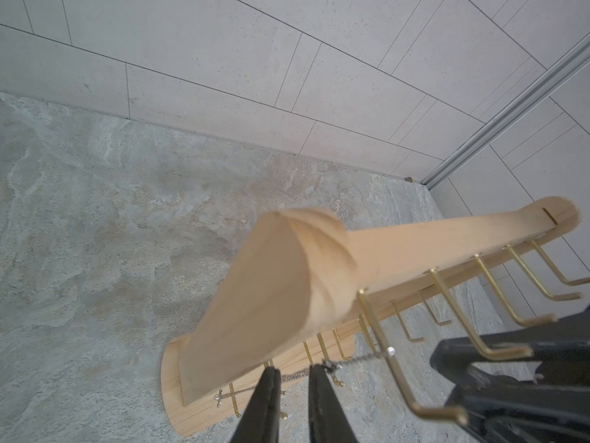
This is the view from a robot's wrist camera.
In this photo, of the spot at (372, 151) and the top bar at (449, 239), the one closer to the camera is the top bar at (449, 239).
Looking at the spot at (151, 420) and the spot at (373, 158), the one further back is the spot at (373, 158).
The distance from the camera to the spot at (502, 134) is 62 centimeters.
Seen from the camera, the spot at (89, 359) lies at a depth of 23 centimeters.
